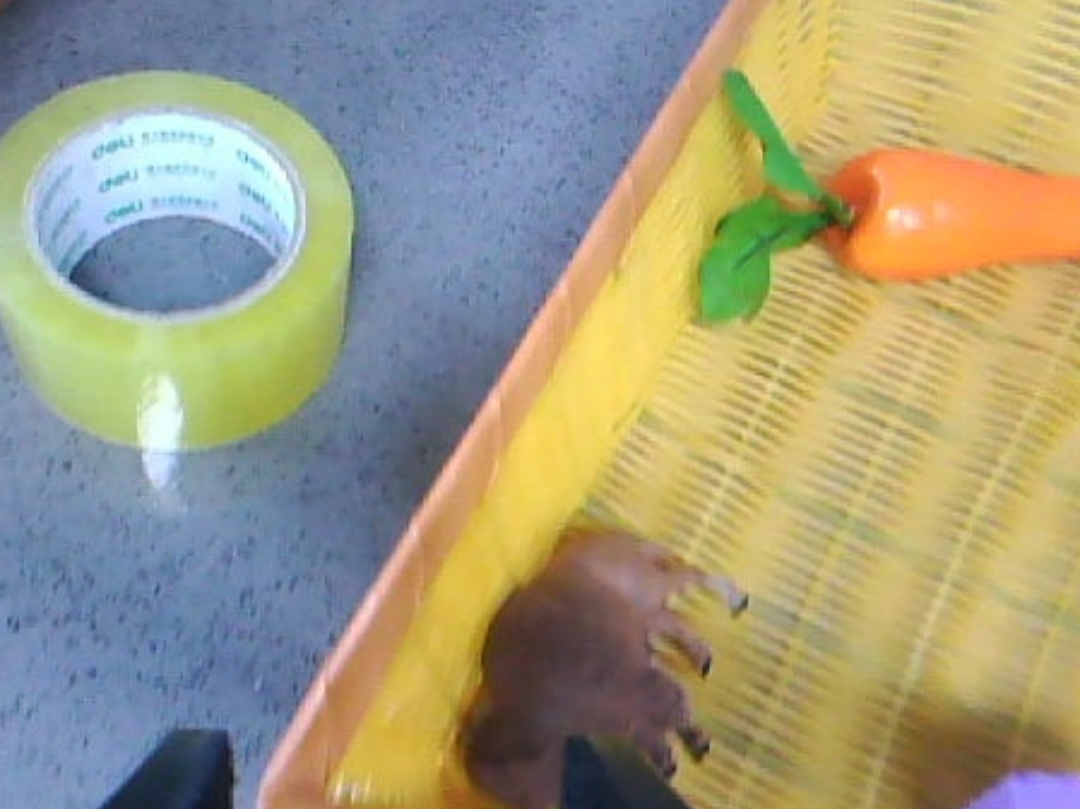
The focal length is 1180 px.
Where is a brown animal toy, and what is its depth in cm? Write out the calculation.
Location: (573, 665)
Edge pixels: (485, 650), (690, 704)
Size in the image = sqrt((690 - 485)**2 + (704 - 650)**2) = 212 px
Physical size ~ 5.3 cm
Depth = focal length * physical size / size in the image = 1180 * 5.3 / 212 = 29.5 cm
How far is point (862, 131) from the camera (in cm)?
42.9
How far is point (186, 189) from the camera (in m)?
0.394
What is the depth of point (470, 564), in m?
0.288
